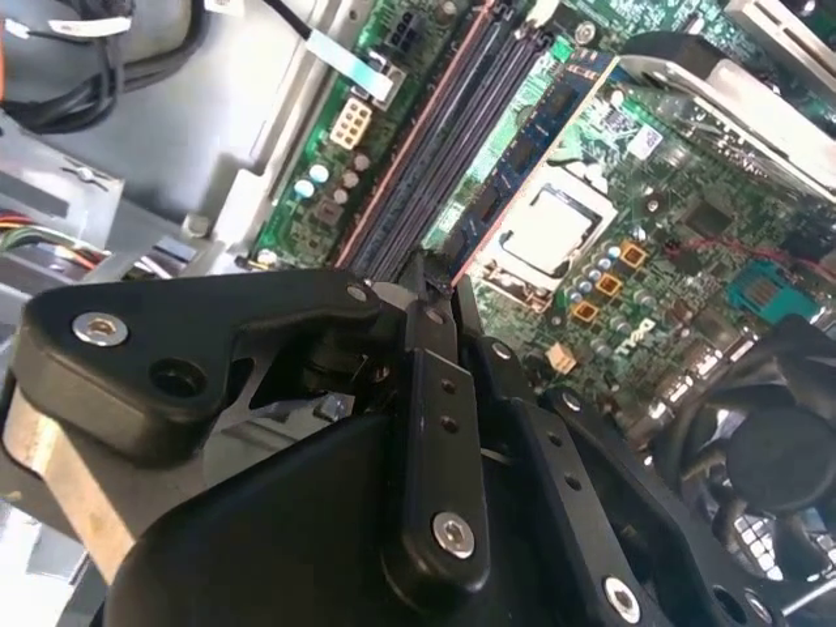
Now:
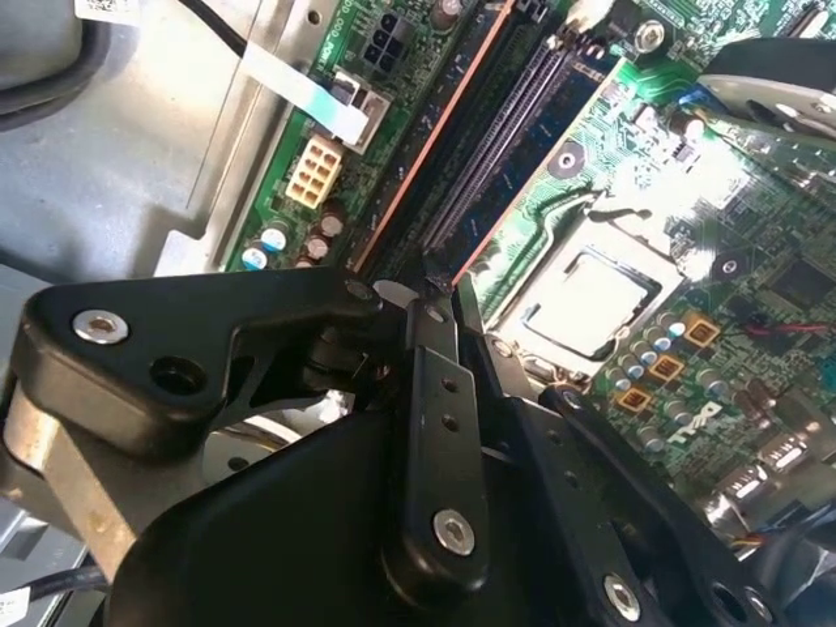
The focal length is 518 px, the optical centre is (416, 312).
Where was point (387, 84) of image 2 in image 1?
[403, 62]
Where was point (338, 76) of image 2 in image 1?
[371, 54]
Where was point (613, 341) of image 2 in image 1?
[567, 262]
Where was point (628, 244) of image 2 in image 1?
[577, 185]
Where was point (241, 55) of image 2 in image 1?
[306, 37]
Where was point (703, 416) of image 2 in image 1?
[641, 330]
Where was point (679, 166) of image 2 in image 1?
[611, 126]
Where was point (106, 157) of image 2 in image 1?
[194, 114]
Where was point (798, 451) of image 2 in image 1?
[715, 359]
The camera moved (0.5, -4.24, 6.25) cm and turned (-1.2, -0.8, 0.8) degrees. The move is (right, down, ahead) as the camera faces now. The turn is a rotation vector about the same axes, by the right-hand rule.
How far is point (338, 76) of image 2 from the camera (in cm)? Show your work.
Same point in image 1: (371, 54)
Lens distortion: small
Without the rotation = (371, 54) rotated by (1.2, 0.8, -0.8) degrees = (374, 41)
Parallax in x = 374 − 338 = 36 px
Pixels from centre = 374 − 416 = -42 px
Depth = (focal length × move right − pixels from centre × move ahead) / parallax = (518 × 0.5 − (-42) × 6.25) / 36 = (259 − (-262.5)) / 36 = 521.5 / 36 = 14.5 cm
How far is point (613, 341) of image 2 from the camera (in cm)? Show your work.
Same point in image 1: (567, 262)
Lens distortion: small
Without the rotation = (567, 262) rotated by (1.2, 0.8, -0.8) degrees = (574, 249)
Parallax in y = 249 − 341 = -92 px
Pixels from centre = 249 − 312 = -63 px
Depth = (focal length × move down − pixels from centre × move ahead) / parallax = (518 × (-4.24) − (-63) × 6.25) / (-92) = (-2196.32 − (-393.75)) / (-92) = -1802.57 / (-92) = 19.6 cm
